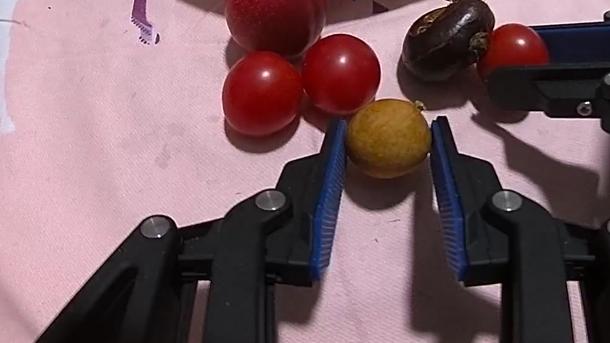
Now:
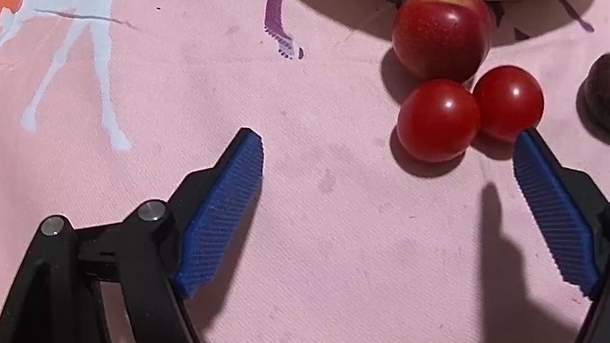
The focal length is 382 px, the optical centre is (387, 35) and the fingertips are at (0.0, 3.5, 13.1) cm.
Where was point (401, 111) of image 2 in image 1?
[224, 85]
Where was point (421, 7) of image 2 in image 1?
out of view
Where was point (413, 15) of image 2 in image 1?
out of view
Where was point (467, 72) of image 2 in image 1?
[297, 43]
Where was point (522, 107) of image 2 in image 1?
[350, 77]
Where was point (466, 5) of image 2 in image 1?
out of view
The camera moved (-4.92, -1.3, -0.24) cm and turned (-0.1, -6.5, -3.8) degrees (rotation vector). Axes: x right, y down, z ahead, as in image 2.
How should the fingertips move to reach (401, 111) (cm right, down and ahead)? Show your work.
Same point in image 1: (224, 85)
Lens distortion: too large to triangulate
Depth by eye ~ 13.1 cm
Right of the camera = (x - centre x) * depth / focal length = (401 - 387) * 13.1 / 382 = 0.5 cm
Down from the camera = (y - centre y) * depth / focal length = (111 - 35) * 13.1 / 382 = 2.6 cm
From the fingertips = (right, down, depth) - fingertips = (0.5, 2.6, 13.1) - (0.0, 3.5, 13.1) = (0.5, -0.9, 0.0) cm
Would the fingertips close on that exact spot? yes
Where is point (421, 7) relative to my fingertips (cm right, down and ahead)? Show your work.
Same point in image 1: out of view, so can't triangulate
Depth by eye ~ 14.1 cm
Right of the camera = (x - centre x) * depth / focal length = (421 - 387) * 14.1 / 382 = 1.3 cm
Down from the camera = (y - centre y) * depth / focal length = (7 - 35) * 14.1 / 382 = -1.0 cm
From the fingertips = (right, down, depth) - fingertips = (1.3, -1.0, 14.1) - (0.0, 3.5, 13.1) = (1.3, -4.5, 1.0) cm
Would the fingertips close on that exact spot? no
